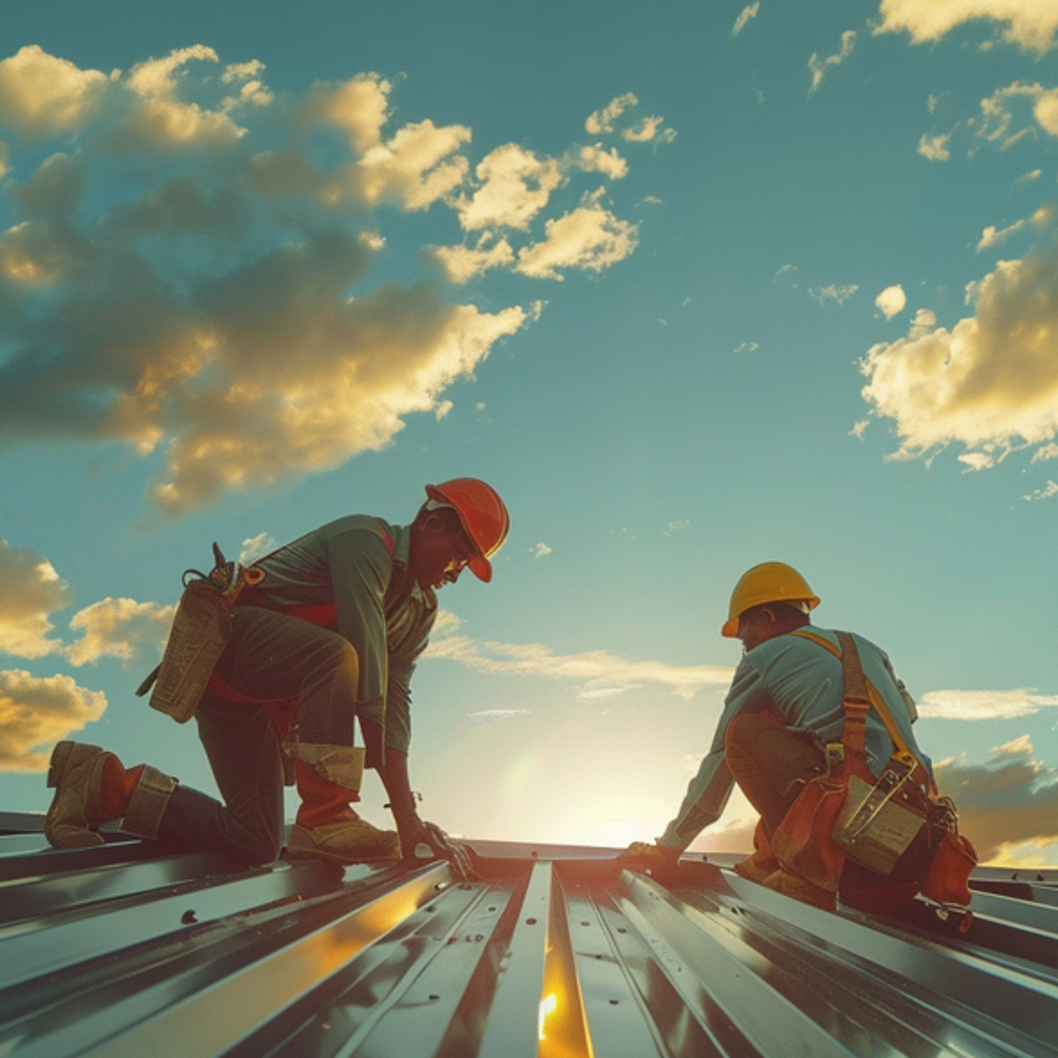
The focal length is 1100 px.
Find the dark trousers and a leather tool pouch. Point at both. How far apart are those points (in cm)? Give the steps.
Dark trousers: at (262, 730), depth ≈ 259.4 cm
Leather tool pouch: at (195, 635), depth ≈ 239.1 cm
Difference in the image plane ≈ 23.9 cm
Depth difference = 259.4 − 239.1 = 20.3 cm
Distance = √(difference in the image plane² + depth difference²) = √(23.9² + 20.3²) = 31.4 cm
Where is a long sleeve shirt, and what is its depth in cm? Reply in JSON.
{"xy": [799, 712], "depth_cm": 276.8}
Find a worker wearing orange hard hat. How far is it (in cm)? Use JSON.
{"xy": [301, 693], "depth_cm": 246.3}
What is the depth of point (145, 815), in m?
2.167
